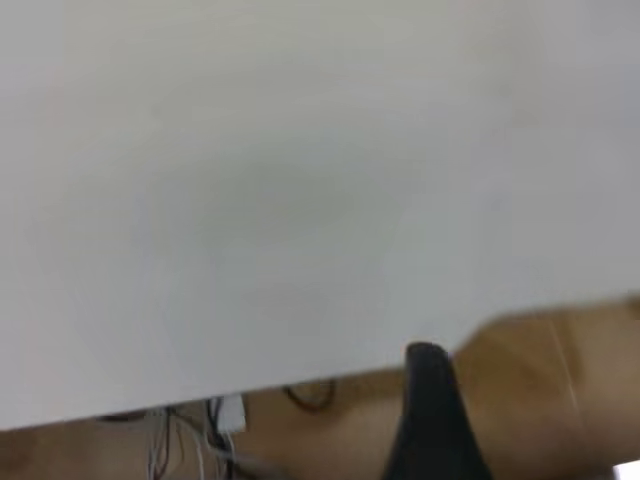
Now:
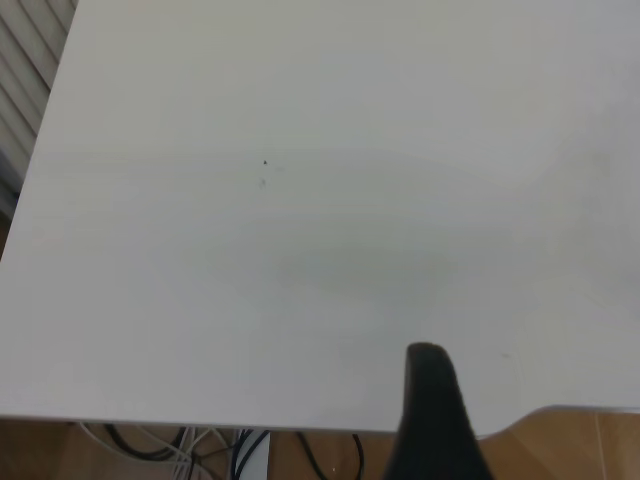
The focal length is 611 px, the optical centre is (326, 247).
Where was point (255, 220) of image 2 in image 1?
[166, 183]
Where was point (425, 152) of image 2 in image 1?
[332, 75]
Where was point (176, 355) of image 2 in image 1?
[114, 343]
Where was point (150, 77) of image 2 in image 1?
[12, 41]
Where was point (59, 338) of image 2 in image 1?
out of view
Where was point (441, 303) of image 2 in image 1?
[376, 233]
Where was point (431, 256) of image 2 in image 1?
[358, 186]
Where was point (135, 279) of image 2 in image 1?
[50, 272]
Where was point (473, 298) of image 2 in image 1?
[406, 222]
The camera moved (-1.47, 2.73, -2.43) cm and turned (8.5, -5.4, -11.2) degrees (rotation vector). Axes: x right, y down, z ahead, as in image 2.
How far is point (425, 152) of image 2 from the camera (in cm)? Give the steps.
In image 1: (332, 75)
Lens distortion: small
Without the rotation = (332, 75) rotated by (-8.5, 5.4, 11.2) degrees = (412, 178)
Disparity in y = 178 - 152 = 26 px
Pixels from centre = 178 - 247 = -69 px
Depth = (focal length · move down - pixels from centre · move ahead) / disparity = (611 · 2.73 - (-69) · (-2.43)) / 26 = (1668.03 - 167.67) / 26 = 1500.36 / 26 = 57.7 cm
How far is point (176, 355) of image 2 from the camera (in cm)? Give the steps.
In image 1: (114, 343)
Lens distortion: small
Without the rotation = (114, 343) rotated by (-8.5, 5.4, 11.2) degrees = (148, 396)
Disparity in y = 396 - 355 = 41 px
Pixels from centre = 396 - 247 = 149 px
Depth = (focal length · move down - pixels from centre · move ahead) / disparity = (611 · 2.73 - 149 · (-2.43)) / 41 = (1668.03 - (-362.07)) / 41 = 2030.1 / 41 = 49.5 cm
